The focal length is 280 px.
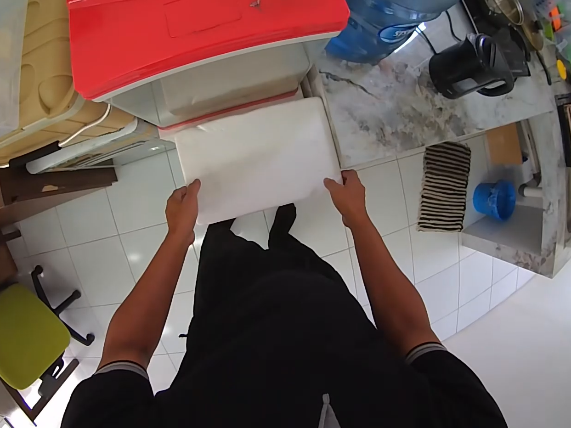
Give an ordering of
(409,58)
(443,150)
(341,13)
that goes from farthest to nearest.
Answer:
(443,150)
(409,58)
(341,13)

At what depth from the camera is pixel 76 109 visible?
0.349m

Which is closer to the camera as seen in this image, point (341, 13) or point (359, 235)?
point (341, 13)

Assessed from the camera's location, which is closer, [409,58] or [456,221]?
[409,58]

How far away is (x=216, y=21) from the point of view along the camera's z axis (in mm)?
271

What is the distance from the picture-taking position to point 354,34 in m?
0.492

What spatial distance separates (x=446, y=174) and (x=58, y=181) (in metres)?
1.931

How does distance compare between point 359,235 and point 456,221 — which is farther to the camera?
point 456,221

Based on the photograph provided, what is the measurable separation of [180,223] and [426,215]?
1.432m

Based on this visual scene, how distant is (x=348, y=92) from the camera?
624 millimetres

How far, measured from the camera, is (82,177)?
0.923 meters

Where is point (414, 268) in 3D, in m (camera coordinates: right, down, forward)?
(0.782, 0.341, 1.566)

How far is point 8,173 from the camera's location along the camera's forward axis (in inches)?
18.75

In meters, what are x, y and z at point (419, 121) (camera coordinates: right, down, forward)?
(0.358, -0.232, 0.655)

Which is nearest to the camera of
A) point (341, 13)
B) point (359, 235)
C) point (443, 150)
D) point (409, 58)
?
point (341, 13)

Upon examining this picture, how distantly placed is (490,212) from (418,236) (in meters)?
0.498

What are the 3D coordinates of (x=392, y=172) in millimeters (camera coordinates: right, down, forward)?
(590, -215, 1466)

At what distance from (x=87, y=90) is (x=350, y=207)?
1.627 feet

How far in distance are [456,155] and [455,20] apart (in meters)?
1.031

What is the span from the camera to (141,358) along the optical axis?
33.8 cm

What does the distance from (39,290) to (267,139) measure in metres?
1.755

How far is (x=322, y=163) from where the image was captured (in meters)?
0.657

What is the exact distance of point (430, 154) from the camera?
1484 mm
